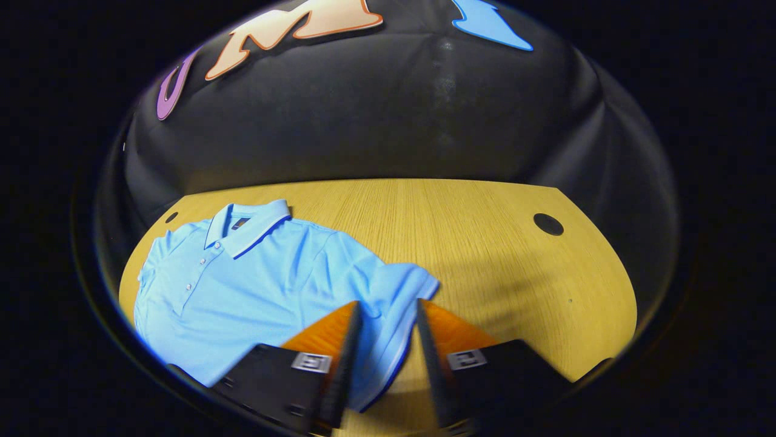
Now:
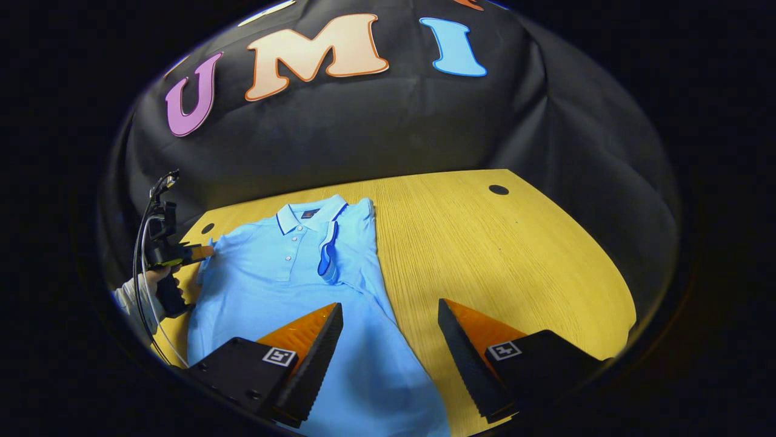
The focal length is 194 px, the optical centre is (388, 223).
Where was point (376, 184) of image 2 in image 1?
[350, 188]
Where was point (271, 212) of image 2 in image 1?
[217, 212]
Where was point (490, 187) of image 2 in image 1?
[535, 217]
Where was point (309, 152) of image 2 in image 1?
[265, 136]
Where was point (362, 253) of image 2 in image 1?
[247, 325]
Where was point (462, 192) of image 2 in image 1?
[485, 221]
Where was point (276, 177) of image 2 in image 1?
[233, 167]
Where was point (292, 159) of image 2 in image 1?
[247, 146]
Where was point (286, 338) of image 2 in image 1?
on the gripper
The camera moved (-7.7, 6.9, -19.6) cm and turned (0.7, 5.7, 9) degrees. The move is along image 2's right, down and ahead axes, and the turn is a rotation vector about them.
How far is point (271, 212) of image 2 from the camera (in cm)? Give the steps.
Match in image 1: (217, 212)
Lens distortion: too large to triangulate
Depth by eye ~ 44.9 cm
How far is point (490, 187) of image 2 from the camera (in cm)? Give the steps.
Match in image 1: (535, 217)
Lens distortion: too large to triangulate
Depth by eye ~ 45.4 cm
